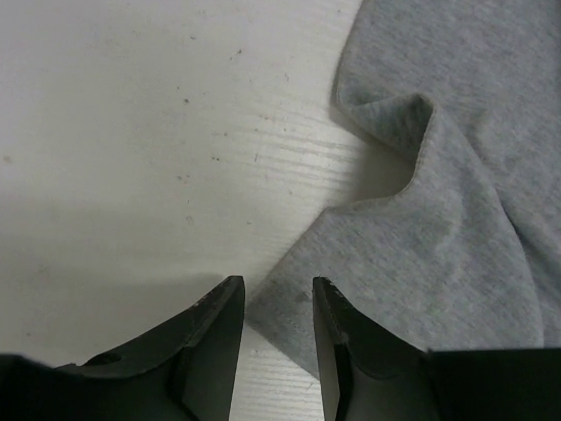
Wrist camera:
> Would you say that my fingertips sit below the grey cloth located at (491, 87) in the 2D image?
yes
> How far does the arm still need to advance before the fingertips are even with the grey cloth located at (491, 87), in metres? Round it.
about 0.09m
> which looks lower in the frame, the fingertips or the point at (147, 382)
the point at (147, 382)
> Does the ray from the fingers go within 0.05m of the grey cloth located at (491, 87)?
no
